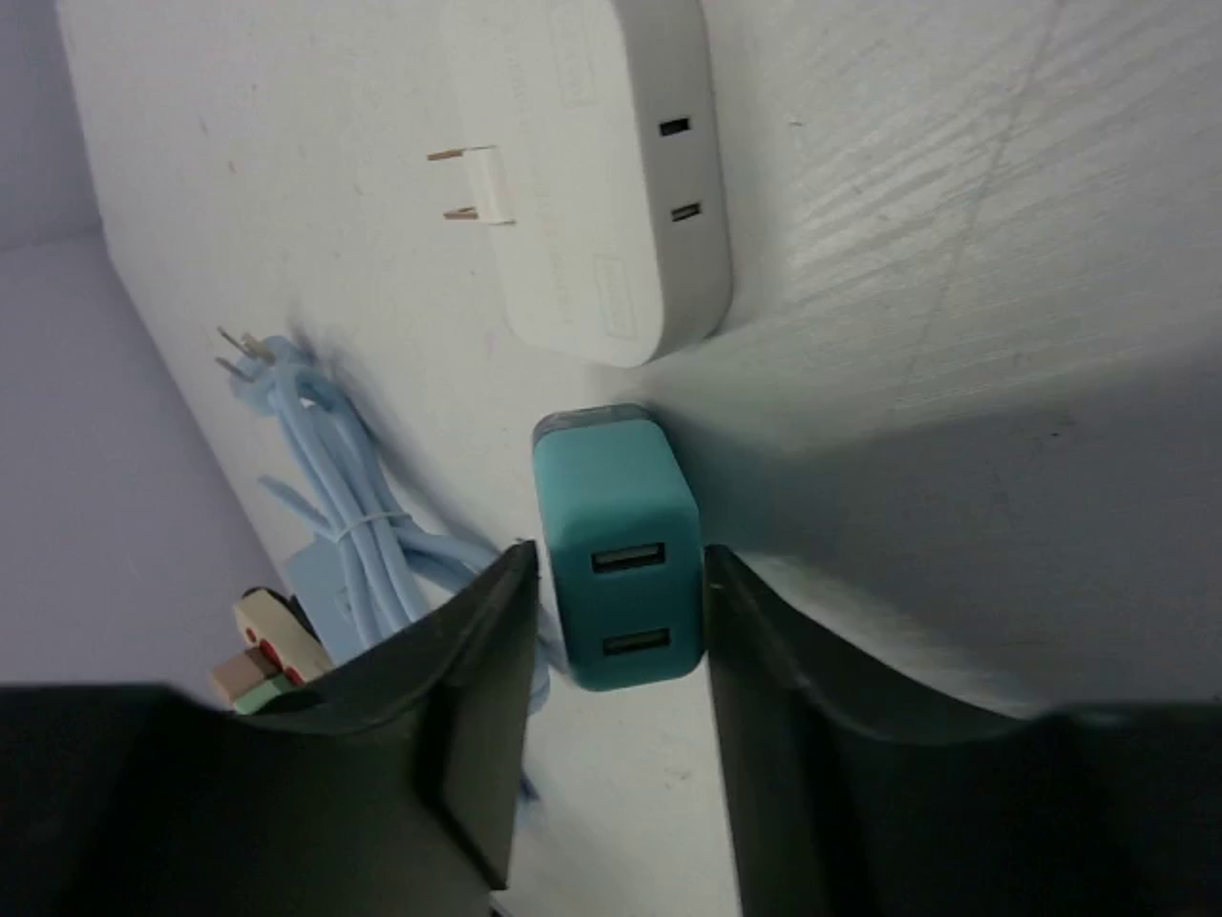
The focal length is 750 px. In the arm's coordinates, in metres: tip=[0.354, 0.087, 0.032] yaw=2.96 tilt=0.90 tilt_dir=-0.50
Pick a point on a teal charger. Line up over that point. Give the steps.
Teal charger: at (617, 505)
Spot straight below the gripper: (704, 512)
Gap right in the picture ≈ 0.010 m (measured in the arm's xy plane; from this camera angle, the point appears left of the landing spot)
Gap up in the picture ≈ 0.024 m
Picture right, in the arm's axes = (cos(yaw), sin(yaw)) = (cos(2.96), sin(2.96)) = (-0.984, 0.181)
Picture up, in the arm's axes = (-sin(yaw), cos(yaw)) = (-0.181, -0.984)
Move = gap right × picture right + gap up × picture up = 0.010 × (-0.984, 0.181) + 0.024 × (-0.181, -0.984) = (-0.014, -0.022) m
Goal = tip + move = (0.354, 0.087) + (-0.014, -0.022) = (0.340, 0.065) m
Distance to move = √((-0.014)² + (-0.022)²) = 0.026 m
Lined up before moving (within 0.02 m)? 0.026 ≥ 0.02, so no
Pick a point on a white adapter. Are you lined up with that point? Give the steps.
White adapter: at (592, 161)
Spot straight below the gripper: (704, 512)
Gap right in the picture ≈ -0.012 m
Gap up in the picture ≈ 0.073 m
Picture right, in the arm's axes = (cos(yaw), sin(yaw)) = (cos(2.96), sin(2.96)) = (-0.984, 0.181)
Picture up, in the arm's axes = (-sin(yaw), cos(yaw)) = (-0.181, -0.984)
Move = gap right × picture right + gap up × picture up = -0.012 × (-0.984, 0.181) + 0.073 × (-0.181, -0.984) = (-0.001, -0.074) m
Goal = tip + move = (0.354, 0.087) + (-0.001, -0.074) = (0.353, 0.013) m
Distance to move = √((-0.001)² + (-0.074)²) = 0.074 m
Lined up (within 0.02 m)? 0.074 ≥ 0.02, so no
